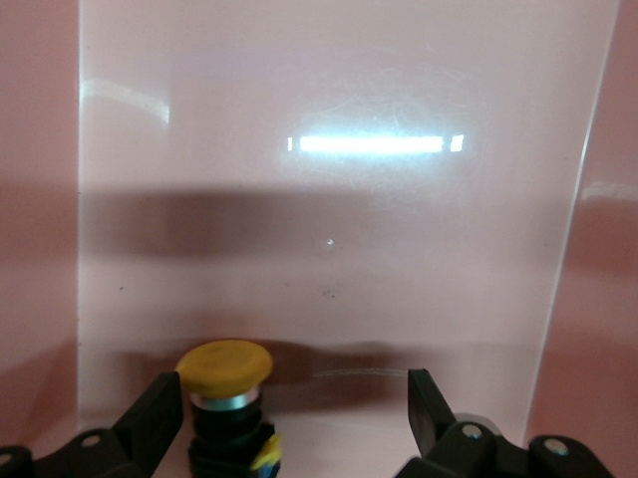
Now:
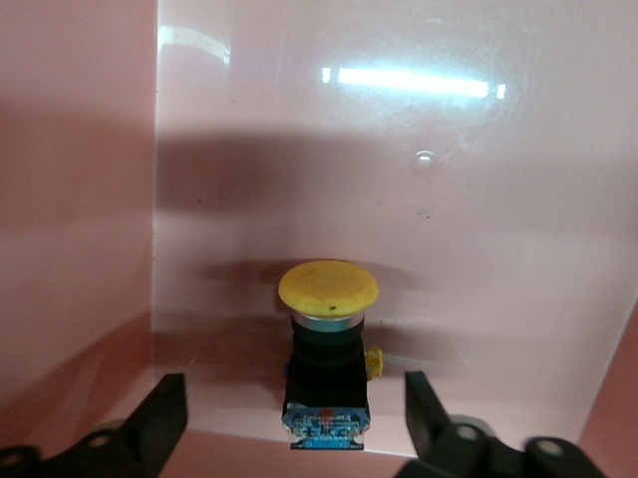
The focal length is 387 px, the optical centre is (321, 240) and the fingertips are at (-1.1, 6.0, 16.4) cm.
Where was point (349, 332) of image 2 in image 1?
[245, 408]
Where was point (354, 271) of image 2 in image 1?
[251, 348]
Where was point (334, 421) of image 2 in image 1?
out of view
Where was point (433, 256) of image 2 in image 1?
[337, 331]
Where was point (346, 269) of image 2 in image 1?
[245, 346]
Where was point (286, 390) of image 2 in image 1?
[191, 474]
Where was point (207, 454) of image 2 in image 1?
out of view
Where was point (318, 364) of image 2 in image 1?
[217, 447]
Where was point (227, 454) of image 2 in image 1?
out of view
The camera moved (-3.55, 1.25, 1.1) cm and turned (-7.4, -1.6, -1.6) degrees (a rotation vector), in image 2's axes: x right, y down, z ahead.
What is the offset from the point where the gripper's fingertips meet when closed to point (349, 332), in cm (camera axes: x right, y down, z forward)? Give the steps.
Same point in image 1: (245, 408)
Lens distortion: small
Without the rotation = (245, 408) rotated by (7.4, 1.6, 1.6) degrees = (256, 349)
Shift in x = 256 - 349 = -93 px
Pixels from centre = 256 - 321 = -65 px
Depth = (focal length * move right - pixels from centre * move ahead) / shift = (387 * (-3.55) - (-65) * 1.1) / (-93) = (-1373.85 - (-71.5)) / (-93) = -1302.35 / (-93) = 14.0 cm
Right of the camera = (x - centre x) * depth / focal length = (349 - 321) * 14.0 / 387 = 1.0 cm
Down from the camera = (y - centre y) * depth / focal length = (332 - 240) * 14.0 / 387 = 3.3 cm
From the fingertips = (right, down, depth) - fingertips = (1.0, 3.3, 14.0) - (-1.1, 6.0, 16.4) = (2.1, -2.7, -2.4) cm
Between the fingers? no
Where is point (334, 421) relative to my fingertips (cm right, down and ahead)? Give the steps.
Same point in image 1: out of view, so can't triangulate
Depth ≈ 15.2 cm
Right of the camera = (x - centre x) * depth / focal length = (334 - 321) * 15.2 / 387 = 0.5 cm
Down from the camera = (y - centre y) * depth / focal length = (421 - 240) * 15.2 / 387 = 7.1 cm
From the fingertips = (right, down, depth) - fingertips = (0.5, 7.1, 15.2) - (-1.1, 6.0, 16.4) = (1.6, 1.1, -1.2) cm
Between the fingers? maybe
